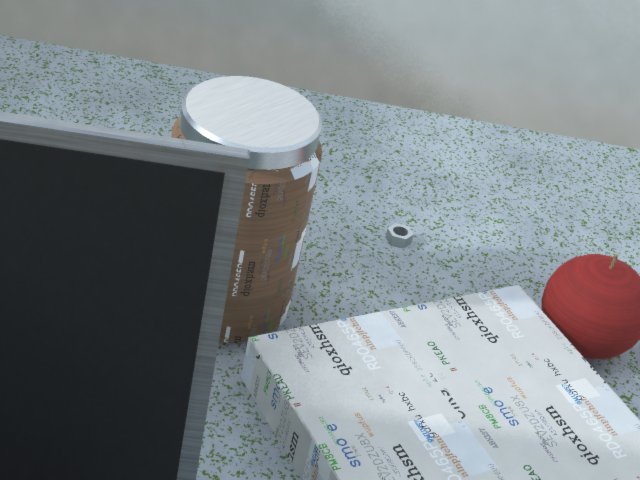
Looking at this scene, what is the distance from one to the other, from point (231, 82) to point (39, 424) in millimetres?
237

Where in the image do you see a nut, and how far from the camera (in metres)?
(399, 235), 0.850 metres

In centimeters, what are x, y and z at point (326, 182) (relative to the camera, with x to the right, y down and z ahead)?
(0.5, -4.2, 90.2)

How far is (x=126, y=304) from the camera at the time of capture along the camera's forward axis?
540 mm

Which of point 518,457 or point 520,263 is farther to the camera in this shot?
point 520,263

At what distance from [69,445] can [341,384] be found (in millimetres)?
168

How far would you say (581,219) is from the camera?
36.38 inches

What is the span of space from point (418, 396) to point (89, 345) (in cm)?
21.2

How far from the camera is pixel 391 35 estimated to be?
1.06 m

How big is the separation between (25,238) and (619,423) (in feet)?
1.17

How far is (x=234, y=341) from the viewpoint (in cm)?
73.5

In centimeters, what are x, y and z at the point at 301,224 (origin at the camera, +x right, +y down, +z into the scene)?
(-1.1, -0.9, 71.0)

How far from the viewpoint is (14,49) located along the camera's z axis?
974 mm

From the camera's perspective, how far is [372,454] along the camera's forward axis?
2.113ft

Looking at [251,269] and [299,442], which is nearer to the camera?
[299,442]

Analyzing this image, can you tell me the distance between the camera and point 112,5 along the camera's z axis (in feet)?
3.47

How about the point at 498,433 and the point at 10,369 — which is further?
the point at 498,433

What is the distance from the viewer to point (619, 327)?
2.477ft
